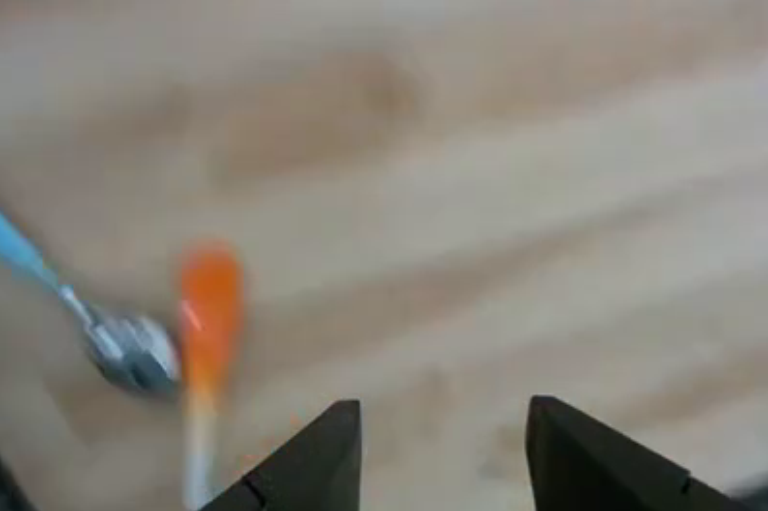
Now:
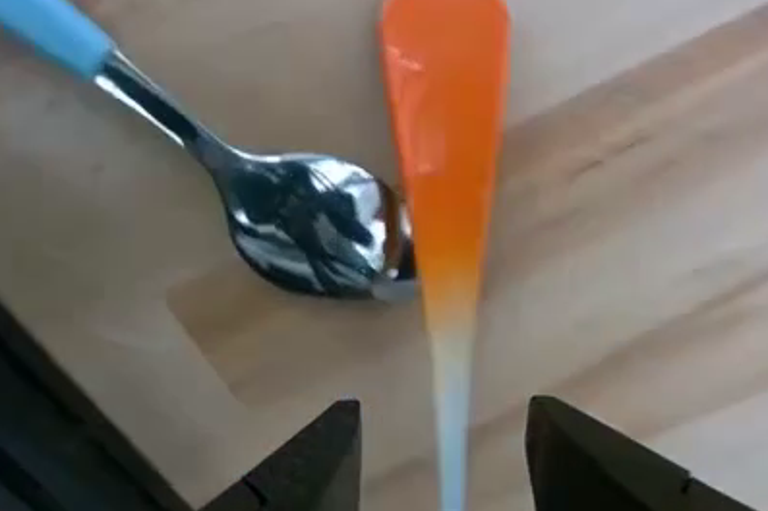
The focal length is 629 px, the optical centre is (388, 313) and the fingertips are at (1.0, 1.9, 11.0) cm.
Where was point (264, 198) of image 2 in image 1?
[111, 336]
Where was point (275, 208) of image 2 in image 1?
[116, 341]
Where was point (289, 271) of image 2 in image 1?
[121, 373]
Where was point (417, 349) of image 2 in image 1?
[184, 420]
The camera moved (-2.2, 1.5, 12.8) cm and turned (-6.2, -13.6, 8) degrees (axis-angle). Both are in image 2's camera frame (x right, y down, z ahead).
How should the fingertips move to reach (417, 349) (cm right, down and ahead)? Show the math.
Same point in image 1: (184, 420)
Lens distortion: small
With the camera's turn undone = (184, 420) rotated by (6.2, 13.6, -8) degrees = (352, 363)
Parallax in x = 352 - 417 = -65 px
Pixels from centre = 352 - 388 = -36 px
Depth = (focal length · move right - pixels from centre · move ahead) / parallax = (629 · (-2.2) - (-36) · 12.8) / (-65) = (-1383.8 - (-460.8)) / (-65) = -923 / (-65) = 14.2 cm
Right of the camera = (x - centre x) · depth / focal length = (417 - 388) · 14.2 / 629 = 0.7 cm
Down from the camera = (y - centre y) · depth / focal length = (349 - 313) · 14.2 / 629 = 0.8 cm
From the fingertips = (right, down, depth) - fingertips = (0.7, 0.8, 14.2) - (1.0, 1.9, 11.0) = (-0.3, -1.1, 3.2) cm
Between the fingers? no
